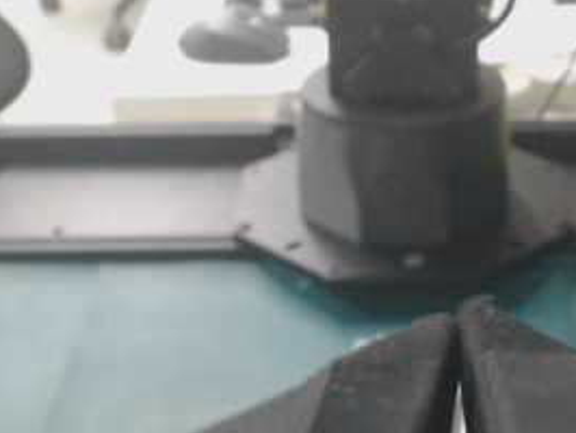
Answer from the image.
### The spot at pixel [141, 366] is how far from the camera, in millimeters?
706 mm.

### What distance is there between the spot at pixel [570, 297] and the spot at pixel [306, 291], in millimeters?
145 mm.

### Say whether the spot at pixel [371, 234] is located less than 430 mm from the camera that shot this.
No.

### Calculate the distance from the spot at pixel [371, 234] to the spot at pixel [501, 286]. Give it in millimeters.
78 mm.

